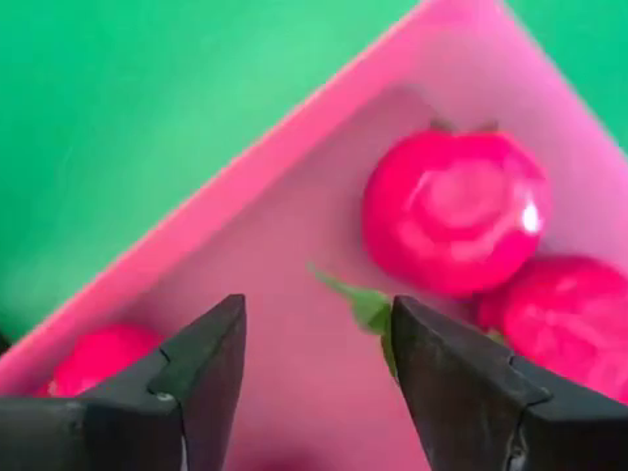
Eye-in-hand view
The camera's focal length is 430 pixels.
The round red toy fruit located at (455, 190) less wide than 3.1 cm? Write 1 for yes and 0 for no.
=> 0
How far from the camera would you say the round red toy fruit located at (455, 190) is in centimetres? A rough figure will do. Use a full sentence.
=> The z-distance from the camera to the round red toy fruit located at (455, 190) is 16 cm.
